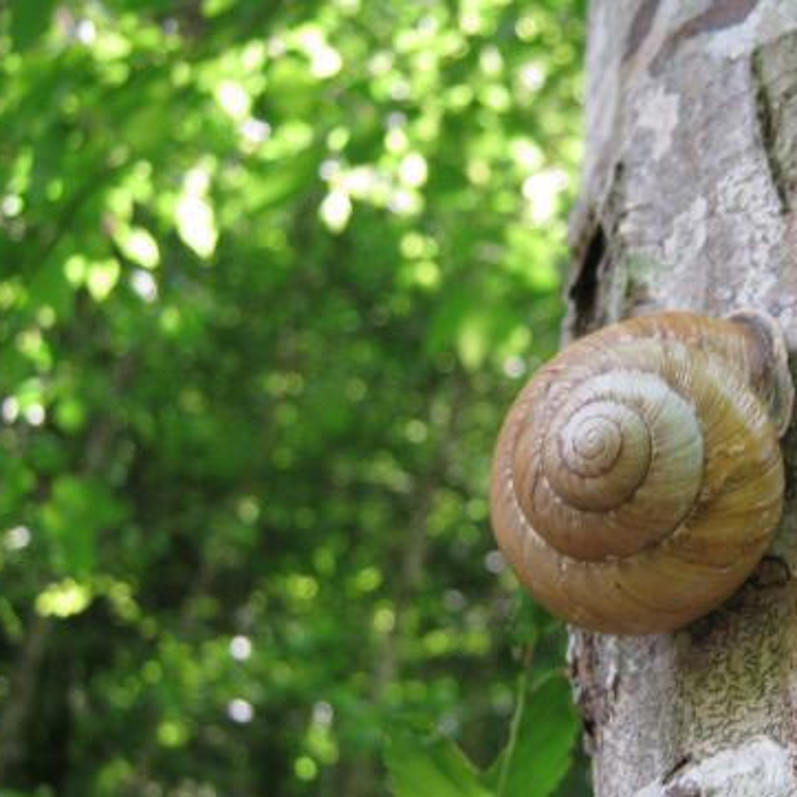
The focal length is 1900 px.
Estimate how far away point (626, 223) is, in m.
0.216
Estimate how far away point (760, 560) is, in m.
0.186
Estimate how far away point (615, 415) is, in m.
0.186
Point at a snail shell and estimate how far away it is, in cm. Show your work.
Pixel: (646, 470)
Endpoints: (551, 610), (749, 315)
Size in pixels = sqrt((749 - 551)^2 + (610 - 315)^2) = 355 px
Real size ≈ 3.5 cm
Depth = focal length * real size / size in pixels = 1900 * 3.5 / 355 = 18.7 cm
